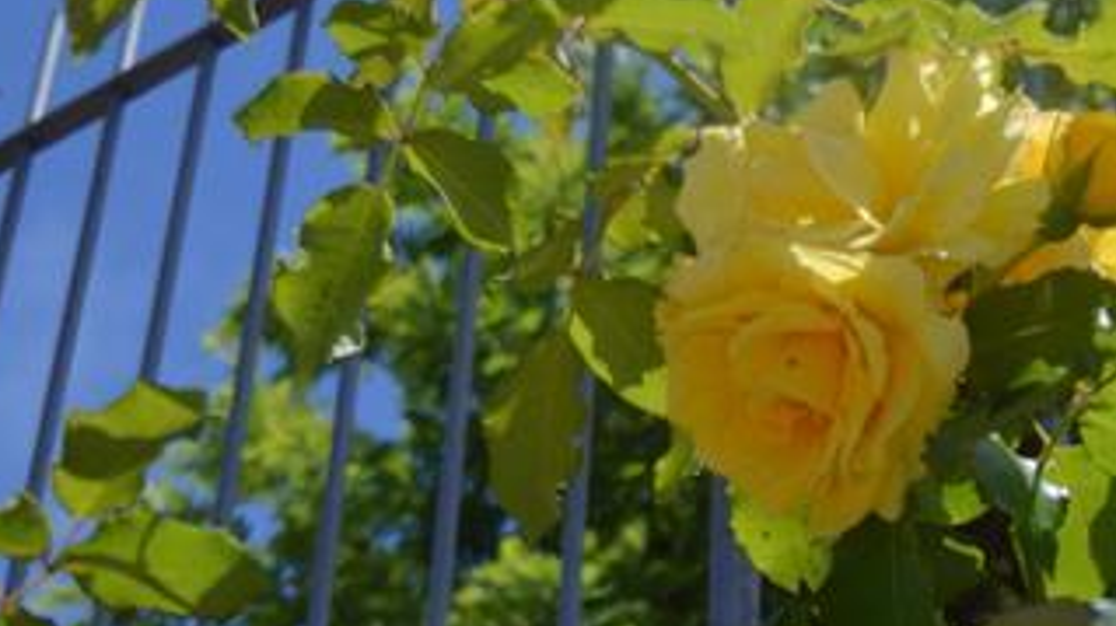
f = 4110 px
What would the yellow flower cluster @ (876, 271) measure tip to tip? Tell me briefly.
About 0.130m.
